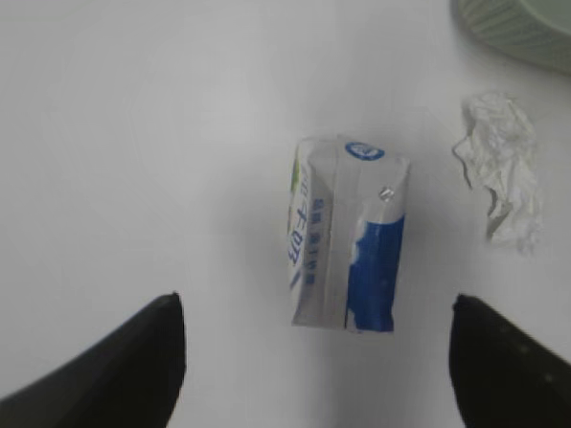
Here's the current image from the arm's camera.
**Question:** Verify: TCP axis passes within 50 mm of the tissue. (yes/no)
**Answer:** No

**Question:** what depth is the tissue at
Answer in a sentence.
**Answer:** The depth is 245 mm.

